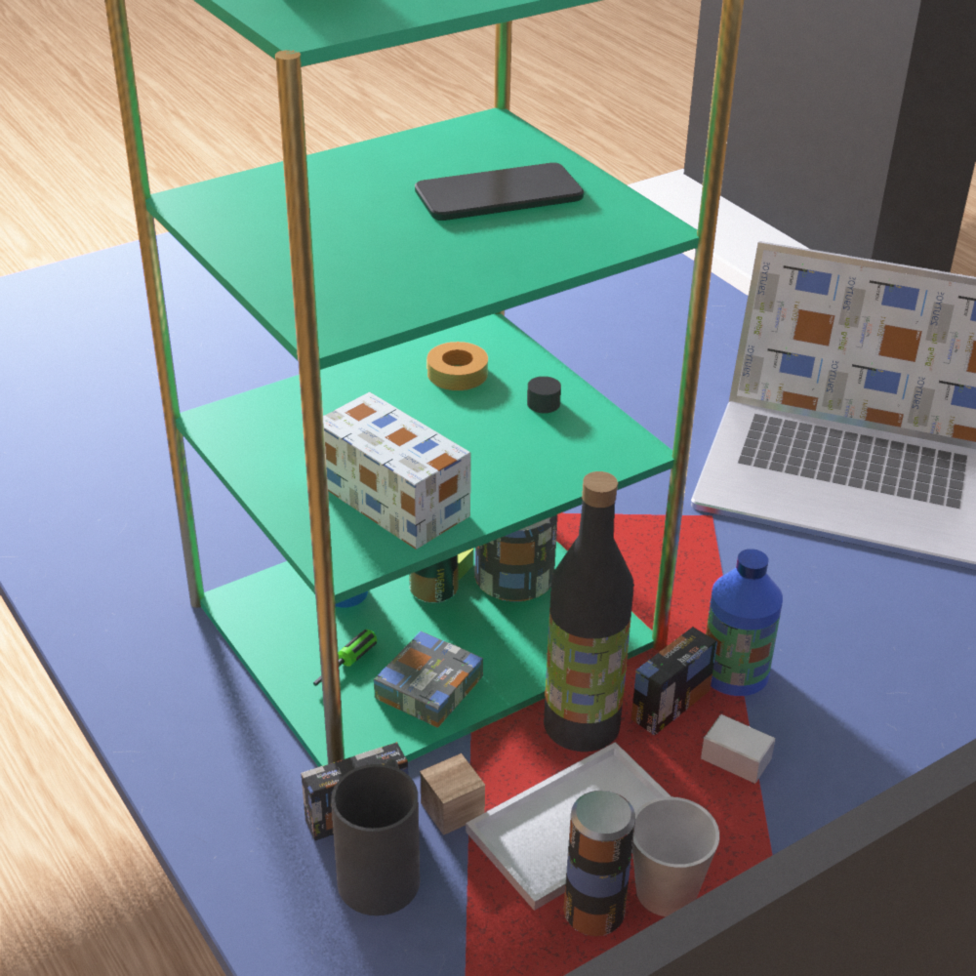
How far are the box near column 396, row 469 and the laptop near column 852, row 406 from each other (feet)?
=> Roughly 2.6 feet.
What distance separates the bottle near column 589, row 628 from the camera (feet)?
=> Estimated at 4.4 feet.
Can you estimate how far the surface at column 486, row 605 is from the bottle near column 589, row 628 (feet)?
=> I get 0.9 feet.
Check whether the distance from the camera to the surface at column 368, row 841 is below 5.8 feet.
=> Yes.
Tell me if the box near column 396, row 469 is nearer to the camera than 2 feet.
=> No.
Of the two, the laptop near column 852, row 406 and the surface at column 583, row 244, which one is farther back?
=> The laptop near column 852, row 406, it's more distant.
